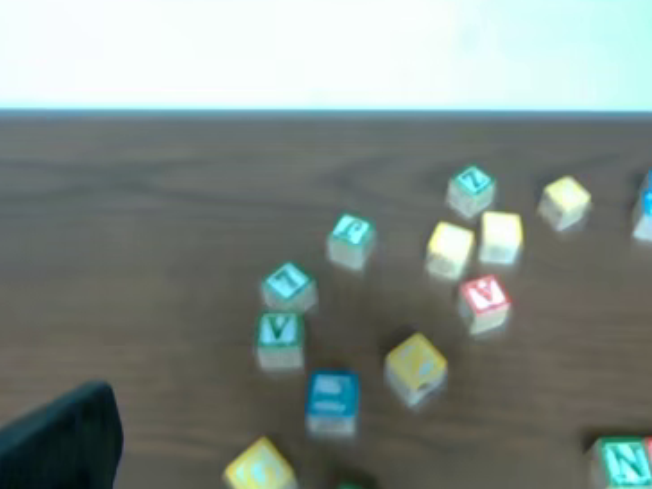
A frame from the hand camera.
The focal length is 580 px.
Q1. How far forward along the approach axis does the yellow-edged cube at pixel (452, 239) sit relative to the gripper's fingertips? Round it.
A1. 13 in

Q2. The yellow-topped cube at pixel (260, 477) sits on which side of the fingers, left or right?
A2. left

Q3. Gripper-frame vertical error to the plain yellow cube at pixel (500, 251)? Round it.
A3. down by 7 in

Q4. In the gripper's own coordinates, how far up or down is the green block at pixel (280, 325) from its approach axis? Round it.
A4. down by 7 in

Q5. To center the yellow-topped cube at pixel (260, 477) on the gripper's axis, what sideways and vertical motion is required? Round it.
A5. left by 3 in, then down by 9 in

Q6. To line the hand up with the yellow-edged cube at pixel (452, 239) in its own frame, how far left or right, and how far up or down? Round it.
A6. right by 2 in, then down by 6 in

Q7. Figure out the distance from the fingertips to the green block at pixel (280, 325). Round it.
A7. 13 in

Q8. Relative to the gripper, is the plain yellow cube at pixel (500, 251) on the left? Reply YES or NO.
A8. NO

